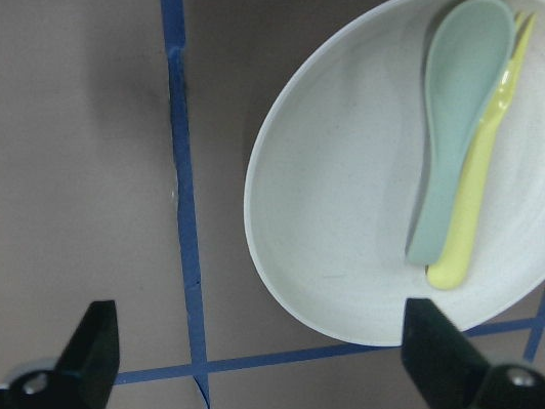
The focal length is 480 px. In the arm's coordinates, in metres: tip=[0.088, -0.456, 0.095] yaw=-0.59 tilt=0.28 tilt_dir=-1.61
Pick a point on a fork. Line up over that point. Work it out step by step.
Fork: pixel (446, 274)
Going straight down, the gripper lands at: (221, 182)
Offset right in the image ~ 0.130 m
Offset up in the image ~ -0.063 m
Image right, in the arm's axes = (cos(yaw), sin(yaw)) = (cos(-0.59), sin(-0.59)) = (0.831, -0.556)
Image up, in the arm's axes = (-sin(yaw), cos(yaw)) = (0.556, 0.831)
Move = offset right * image right + offset up * image up = 0.130 * (0.831, -0.556) + (-0.063) * (0.556, 0.831) = (0.073, -0.125) m
Goal = tip + move = (0.088, -0.456) + (0.073, -0.125) = (0.161, -0.581) m
Distance to move = sqrt(0.073**2 + (-0.125)**2) = 0.145 m
Lined up before the move (within 0.02 m)? 0.145 >= 0.02, so no
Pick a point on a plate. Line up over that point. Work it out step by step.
Plate: pixel (334, 183)
Going straight down, the gripper lands at: (221, 182)
Offset right in the image ~ 0.062 m
Offset up in the image ~ -0.007 m
Image right, in the arm's axes = (cos(yaw), sin(yaw)) = (cos(-0.59), sin(-0.59)) = (0.831, -0.556)
Image up, in the arm's axes = (-sin(yaw), cos(yaw)) = (0.556, 0.831)
Move = offset right * image right + offset up * image up = 0.062 * (0.831, -0.556) + (-0.007) * (0.556, 0.831) = (0.048, -0.040) m
Goal = tip + move = (0.088, -0.456) + (0.048, -0.040) = (0.136, -0.496) m
Distance to move = sqrt(0.048**2 + (-0.040)**2) = 0.062 m
Lined up before the move (within 0.02 m)? 0.062 >= 0.02, so no
